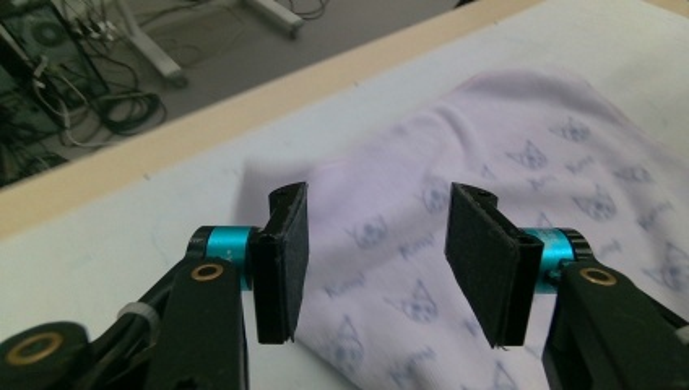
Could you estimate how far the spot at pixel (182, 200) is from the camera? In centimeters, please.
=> 25.0 centimeters.
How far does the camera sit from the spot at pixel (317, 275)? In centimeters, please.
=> The camera is 21.6 centimeters from the spot at pixel (317, 275).
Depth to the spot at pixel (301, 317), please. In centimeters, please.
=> 20.0 centimeters or so.
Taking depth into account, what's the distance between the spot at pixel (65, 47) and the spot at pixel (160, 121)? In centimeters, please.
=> They're about 35.7 centimeters apart.
